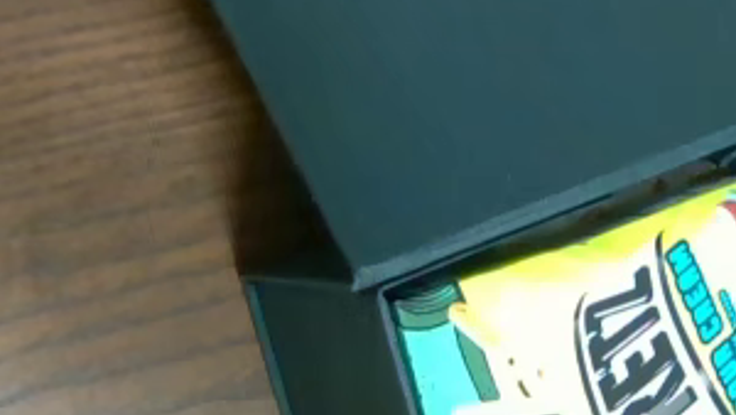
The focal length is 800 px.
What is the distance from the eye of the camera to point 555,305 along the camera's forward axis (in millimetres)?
196

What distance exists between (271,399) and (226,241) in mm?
52

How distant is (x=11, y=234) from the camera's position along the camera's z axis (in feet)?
0.703

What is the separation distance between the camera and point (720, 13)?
25.0 centimetres

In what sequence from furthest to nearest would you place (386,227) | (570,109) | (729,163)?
1. (729,163)
2. (570,109)
3. (386,227)

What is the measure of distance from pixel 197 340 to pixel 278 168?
59 mm

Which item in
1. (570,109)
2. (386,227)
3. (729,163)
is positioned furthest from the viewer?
(729,163)

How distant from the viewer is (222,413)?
0.795 feet

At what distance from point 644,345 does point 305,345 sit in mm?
89

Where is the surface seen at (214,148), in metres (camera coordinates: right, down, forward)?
(-0.048, -0.018, 0.243)

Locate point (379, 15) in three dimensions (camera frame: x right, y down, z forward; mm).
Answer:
(2, -50, 209)

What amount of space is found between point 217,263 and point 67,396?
0.189 ft

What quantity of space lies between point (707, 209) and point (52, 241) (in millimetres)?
178

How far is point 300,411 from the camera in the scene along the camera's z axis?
0.801 ft

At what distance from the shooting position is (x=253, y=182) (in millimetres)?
249

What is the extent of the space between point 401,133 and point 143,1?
3.75 inches

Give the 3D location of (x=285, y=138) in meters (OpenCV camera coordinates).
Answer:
(-0.019, -0.016, 0.185)

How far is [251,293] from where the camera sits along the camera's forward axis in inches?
9.63

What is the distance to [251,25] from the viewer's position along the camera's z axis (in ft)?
0.642

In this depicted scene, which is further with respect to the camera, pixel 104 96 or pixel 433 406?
pixel 104 96

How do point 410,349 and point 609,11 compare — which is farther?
point 609,11

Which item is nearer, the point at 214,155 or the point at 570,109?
the point at 570,109

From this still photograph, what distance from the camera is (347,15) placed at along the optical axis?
20.6cm
